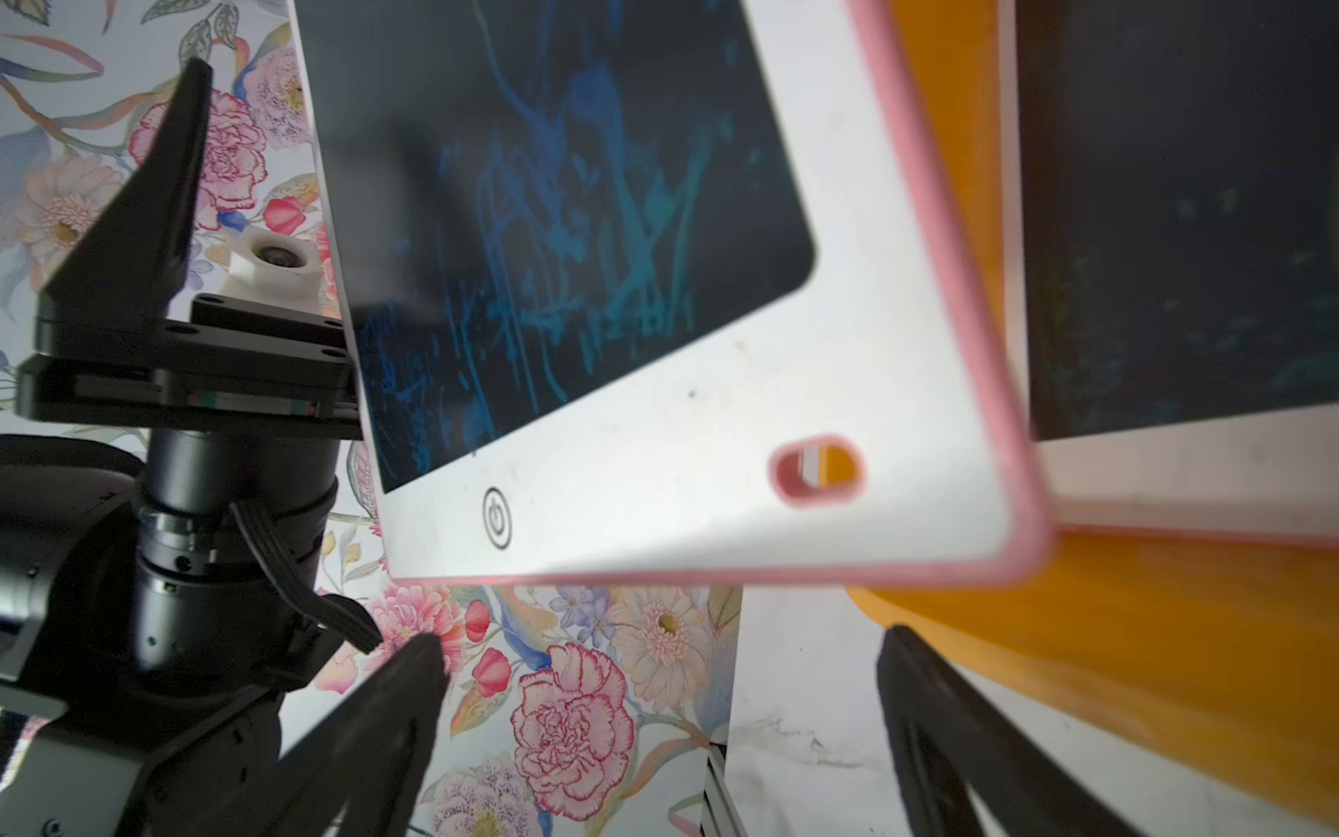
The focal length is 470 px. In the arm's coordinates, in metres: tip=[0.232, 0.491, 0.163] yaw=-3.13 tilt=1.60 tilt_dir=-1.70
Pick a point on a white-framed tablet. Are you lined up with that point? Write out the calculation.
White-framed tablet: at (1197, 268)
Spot straight below the gripper: (1261, 765)
Error right in the image ≈ 0.095 m (as if seen from straight overhead; perspective puts the point's pixel left of the landing spot)
Error up in the image ≈ 0.057 m
Image right, in the arm's axes = (cos(yaw), sin(yaw)) = (cos(-3.13), sin(-3.13)) = (-1.000, -0.012)
Image up, in the arm's axes = (-sin(yaw), cos(yaw)) = (0.012, -1.000)
Move = error right * image right + error up * image up = 0.095 * (-1.000, -0.012) + 0.057 * (0.012, -1.000) = (-0.094, -0.058) m
Target = tip + move = (0.232, 0.491) + (-0.094, -0.058) = (0.138, 0.433) m
Length of the move = sqrt((-0.094)^2 + (-0.058)^2) = 0.110 m
Lined up (within 0.02 m)? 0.110 >= 0.02, so no
